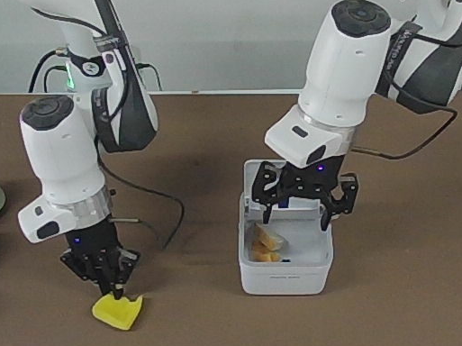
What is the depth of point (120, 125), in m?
0.806
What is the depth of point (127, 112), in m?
0.803
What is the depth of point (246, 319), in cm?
92.8
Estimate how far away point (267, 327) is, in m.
0.920
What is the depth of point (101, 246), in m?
0.833
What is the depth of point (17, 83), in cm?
196.9
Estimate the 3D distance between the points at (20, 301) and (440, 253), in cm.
74.6
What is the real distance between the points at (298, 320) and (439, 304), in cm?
24.5
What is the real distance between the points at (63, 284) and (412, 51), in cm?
68.5
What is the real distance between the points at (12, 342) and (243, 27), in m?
1.297
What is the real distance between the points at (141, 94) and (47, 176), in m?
0.183
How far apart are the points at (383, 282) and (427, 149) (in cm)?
33.8
